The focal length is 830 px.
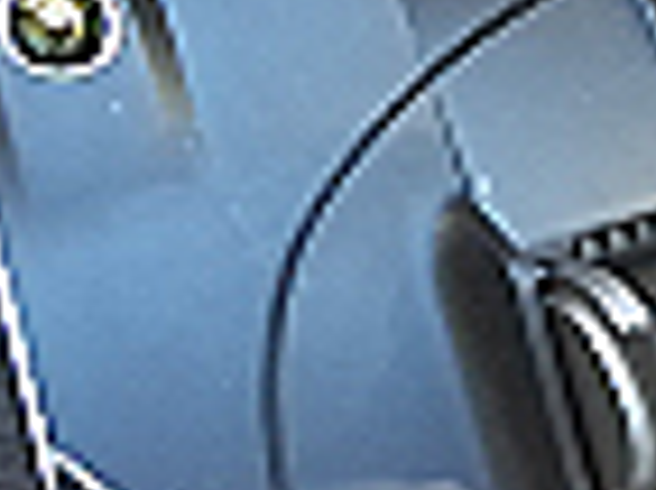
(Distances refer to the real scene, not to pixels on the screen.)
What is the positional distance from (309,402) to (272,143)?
0.132 meters

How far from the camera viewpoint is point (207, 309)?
41.3cm

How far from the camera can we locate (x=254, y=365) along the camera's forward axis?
41.1cm

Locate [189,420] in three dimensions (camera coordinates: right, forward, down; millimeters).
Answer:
(-62, 403, 81)

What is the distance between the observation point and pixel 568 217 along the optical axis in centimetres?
47.3

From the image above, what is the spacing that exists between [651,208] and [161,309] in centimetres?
28.7

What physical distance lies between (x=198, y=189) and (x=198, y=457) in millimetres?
127

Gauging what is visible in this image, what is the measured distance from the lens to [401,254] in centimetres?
42.7

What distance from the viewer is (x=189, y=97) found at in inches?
16.98

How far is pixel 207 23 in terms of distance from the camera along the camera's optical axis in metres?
0.440

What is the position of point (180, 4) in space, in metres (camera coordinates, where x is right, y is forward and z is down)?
(-0.073, 0.439, -0.123)

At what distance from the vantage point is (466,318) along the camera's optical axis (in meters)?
0.420

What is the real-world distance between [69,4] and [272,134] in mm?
110

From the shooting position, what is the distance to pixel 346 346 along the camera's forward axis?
1.363 ft

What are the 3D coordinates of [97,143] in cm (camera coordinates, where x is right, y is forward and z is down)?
(-10.7, 41.8, -4.9)

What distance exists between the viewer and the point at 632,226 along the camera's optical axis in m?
0.473

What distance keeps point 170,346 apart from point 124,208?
0.228 ft

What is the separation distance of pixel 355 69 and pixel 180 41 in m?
0.090
